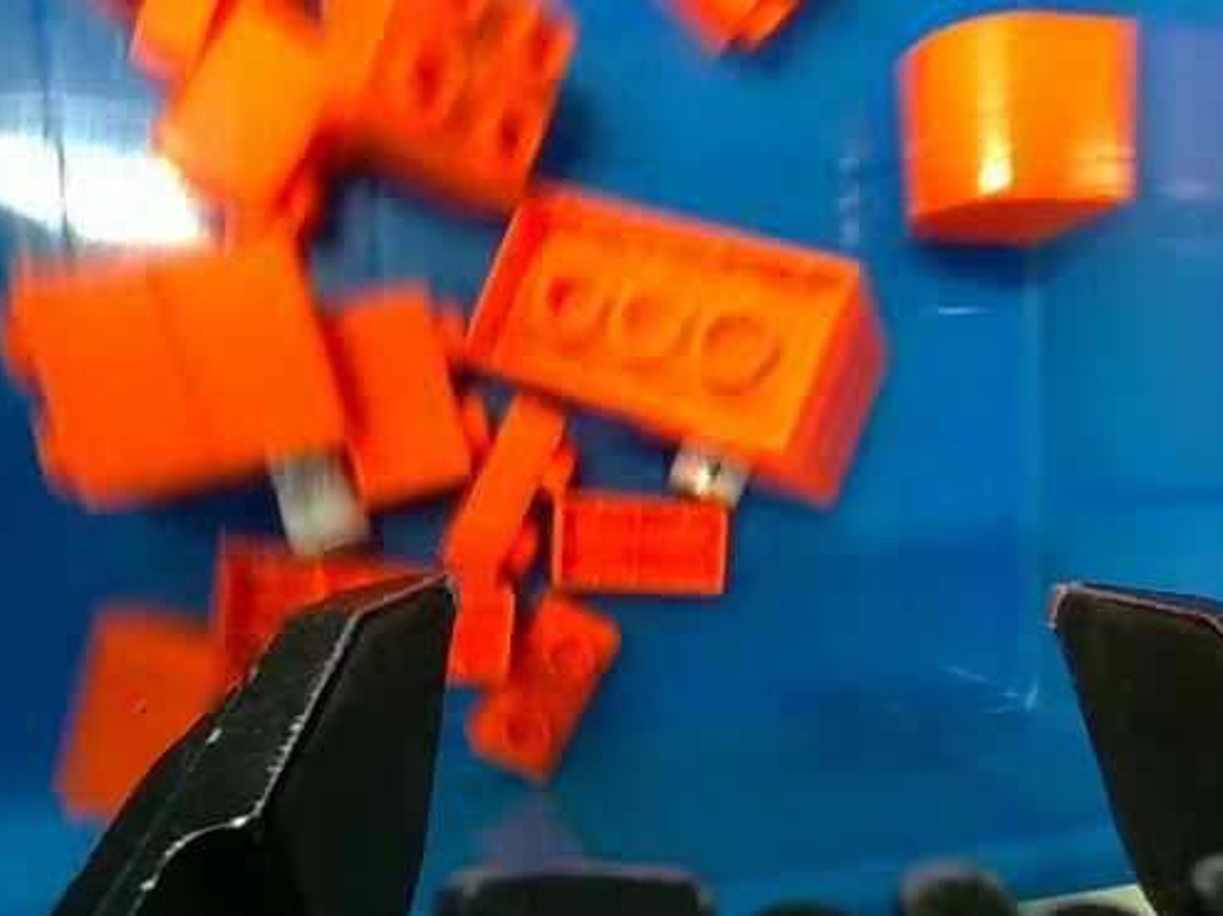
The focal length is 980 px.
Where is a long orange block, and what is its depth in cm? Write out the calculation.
Position in the image: (521, 729)
Opposite edges: (501, 764), (584, 609)
Span in pixels = √((584 − 501)² + (764 − 609)²) = 176 px
Real span ≈ 2.9 cm
Depth = focal length × real span ÷ span in pixels = 980 × 2.9 ÷ 176 = 16.1 cm
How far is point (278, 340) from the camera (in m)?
0.132
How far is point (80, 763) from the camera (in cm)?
13.8
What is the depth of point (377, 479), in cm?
14.9
